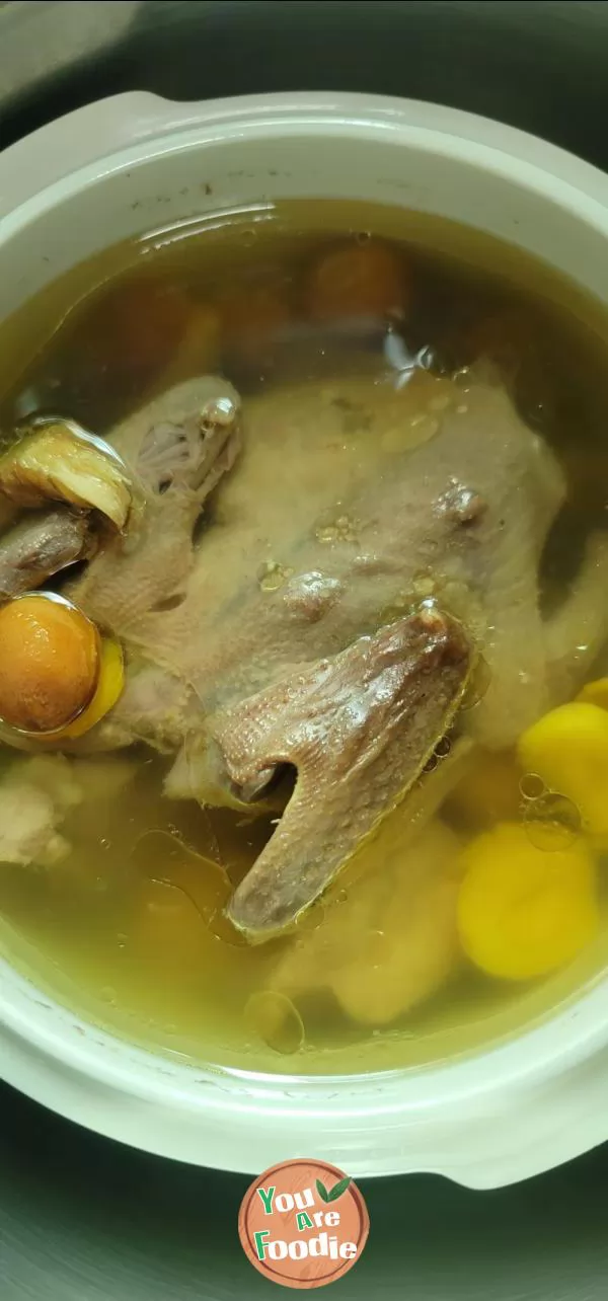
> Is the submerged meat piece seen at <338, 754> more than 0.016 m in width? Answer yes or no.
yes
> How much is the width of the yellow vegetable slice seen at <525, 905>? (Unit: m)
0.031 m
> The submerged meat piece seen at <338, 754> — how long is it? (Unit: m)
0.067 m, roughly.
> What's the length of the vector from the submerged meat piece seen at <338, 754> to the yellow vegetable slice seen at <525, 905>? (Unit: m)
Around 0.054 m, point to point.
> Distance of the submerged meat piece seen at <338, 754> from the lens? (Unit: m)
Roughly 0.231 m from the viewpoint.
